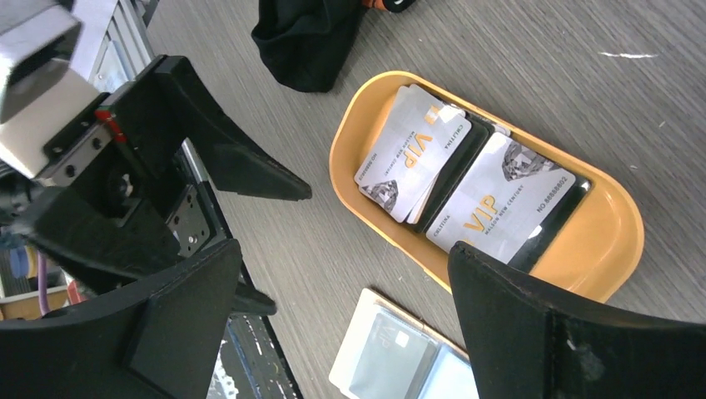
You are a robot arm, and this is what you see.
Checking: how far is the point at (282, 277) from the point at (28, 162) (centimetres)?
24.7 centimetres.
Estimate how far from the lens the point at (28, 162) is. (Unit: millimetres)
156 millimetres.
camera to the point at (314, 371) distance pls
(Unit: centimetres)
35.5 centimetres.
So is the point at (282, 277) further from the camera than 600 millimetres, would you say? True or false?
False.
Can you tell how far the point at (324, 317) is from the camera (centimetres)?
34.2 centimetres.
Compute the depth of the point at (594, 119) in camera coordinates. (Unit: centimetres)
20.4 centimetres.
